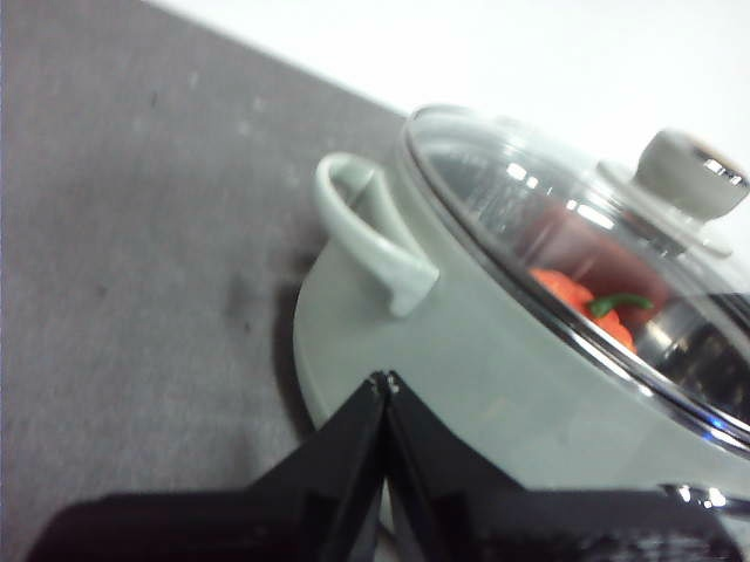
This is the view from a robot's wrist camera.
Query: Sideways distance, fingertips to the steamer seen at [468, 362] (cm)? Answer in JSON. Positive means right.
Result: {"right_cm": 3.0}
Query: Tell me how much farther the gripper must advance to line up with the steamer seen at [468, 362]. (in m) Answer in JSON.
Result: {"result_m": 0.051}
